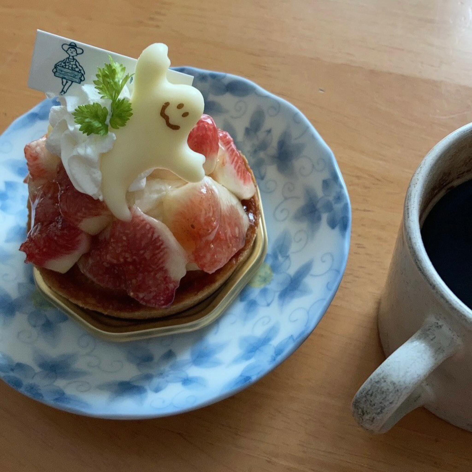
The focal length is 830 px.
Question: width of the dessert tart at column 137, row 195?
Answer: about 0.071 meters

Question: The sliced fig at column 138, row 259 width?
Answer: about 0.030 meters

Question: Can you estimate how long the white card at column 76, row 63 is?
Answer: about 0.050 meters

